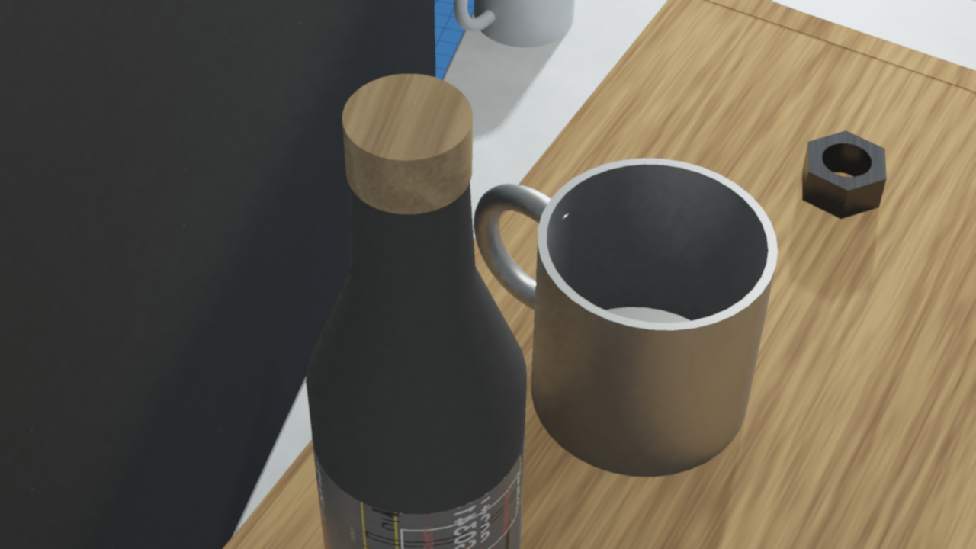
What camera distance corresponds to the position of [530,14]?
1.213 m

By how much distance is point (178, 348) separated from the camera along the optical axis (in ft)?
3.277

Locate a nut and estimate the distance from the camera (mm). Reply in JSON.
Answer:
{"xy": [847, 161], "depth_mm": 696}

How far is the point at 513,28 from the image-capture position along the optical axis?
122.4 centimetres

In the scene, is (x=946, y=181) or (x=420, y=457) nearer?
(x=420, y=457)

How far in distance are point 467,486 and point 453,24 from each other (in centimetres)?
188.1

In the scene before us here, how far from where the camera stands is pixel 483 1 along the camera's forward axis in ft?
4.014

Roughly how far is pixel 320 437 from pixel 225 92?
0.580 m

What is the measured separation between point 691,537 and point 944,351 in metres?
0.136

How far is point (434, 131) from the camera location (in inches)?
14.67

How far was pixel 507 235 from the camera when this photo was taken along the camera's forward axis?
2.210 feet

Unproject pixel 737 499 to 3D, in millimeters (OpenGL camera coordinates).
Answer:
(89, -80, -585)

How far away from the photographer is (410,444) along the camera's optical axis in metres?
0.421

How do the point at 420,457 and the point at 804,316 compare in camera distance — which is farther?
the point at 804,316

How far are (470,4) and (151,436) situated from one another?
55.79 inches

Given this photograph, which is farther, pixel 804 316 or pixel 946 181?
pixel 946 181

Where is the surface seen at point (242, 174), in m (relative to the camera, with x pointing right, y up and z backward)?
(-0.157, 0.064, -1.046)

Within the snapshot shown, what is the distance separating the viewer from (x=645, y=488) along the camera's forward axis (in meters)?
0.588
